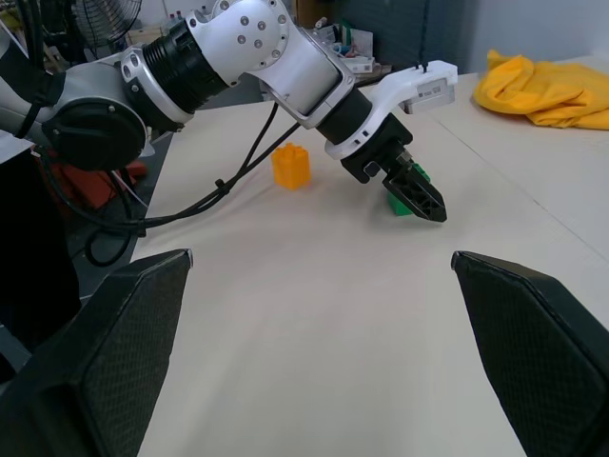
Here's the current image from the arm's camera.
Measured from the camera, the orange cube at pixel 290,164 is 15.8 inches away.
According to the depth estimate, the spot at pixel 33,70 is 10.0 inches from the camera.
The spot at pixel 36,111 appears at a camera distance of 10.1 inches.
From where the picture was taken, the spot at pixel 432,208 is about 13.2 inches away.
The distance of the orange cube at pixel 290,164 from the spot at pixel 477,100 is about 14.0 inches.
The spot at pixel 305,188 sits 16.9 inches from the camera.
